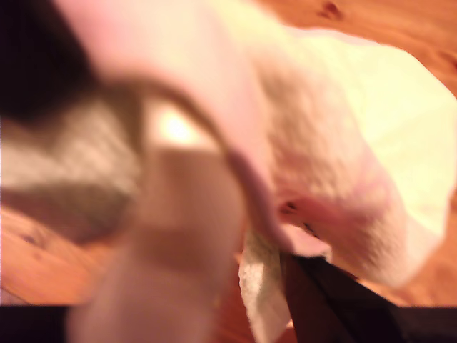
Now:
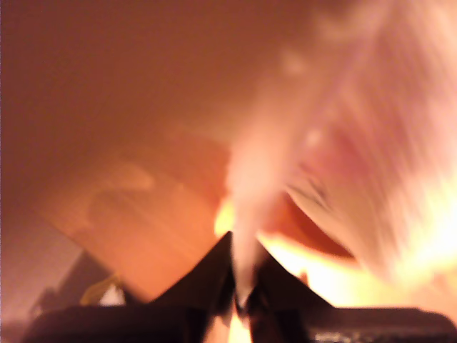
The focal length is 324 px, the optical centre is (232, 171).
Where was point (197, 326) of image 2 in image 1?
on the gripper
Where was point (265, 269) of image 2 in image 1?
on the gripper
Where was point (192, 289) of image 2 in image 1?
on the gripper
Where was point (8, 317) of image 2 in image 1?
out of view
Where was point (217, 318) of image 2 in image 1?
on the gripper
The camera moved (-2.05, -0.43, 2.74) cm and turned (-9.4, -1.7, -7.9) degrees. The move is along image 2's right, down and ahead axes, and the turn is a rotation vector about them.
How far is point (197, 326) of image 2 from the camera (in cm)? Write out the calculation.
Same point in image 1: it moves with the camera, so can't triangulate
Depth by eye ≈ 6.4 cm
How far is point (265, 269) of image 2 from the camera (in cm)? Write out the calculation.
Same point in image 1: it moves with the camera, so can't triangulate
Depth by eye ≈ 9.7 cm
